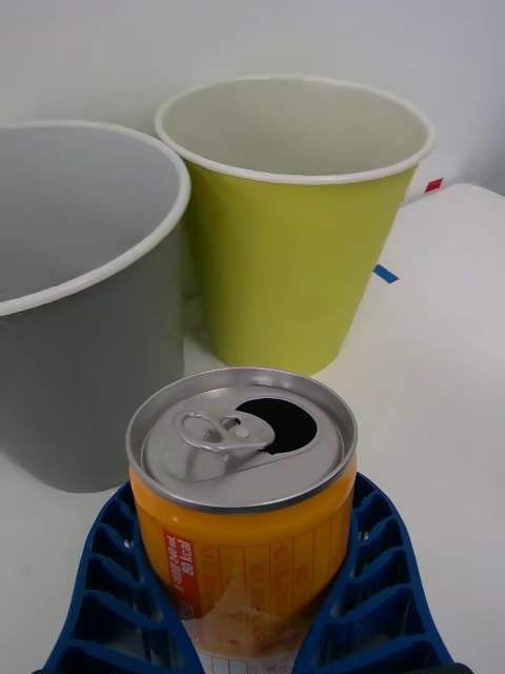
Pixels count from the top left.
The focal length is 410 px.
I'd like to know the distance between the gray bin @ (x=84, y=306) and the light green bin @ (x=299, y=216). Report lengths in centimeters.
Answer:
14.5 cm
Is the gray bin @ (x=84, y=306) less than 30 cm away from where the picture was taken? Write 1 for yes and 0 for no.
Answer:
1
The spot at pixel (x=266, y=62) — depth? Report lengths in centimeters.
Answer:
37.7 cm
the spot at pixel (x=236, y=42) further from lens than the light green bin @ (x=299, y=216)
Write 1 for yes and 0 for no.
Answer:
1
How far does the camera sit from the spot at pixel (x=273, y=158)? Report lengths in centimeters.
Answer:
41.5 cm
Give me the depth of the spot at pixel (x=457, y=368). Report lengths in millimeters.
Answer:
440 mm
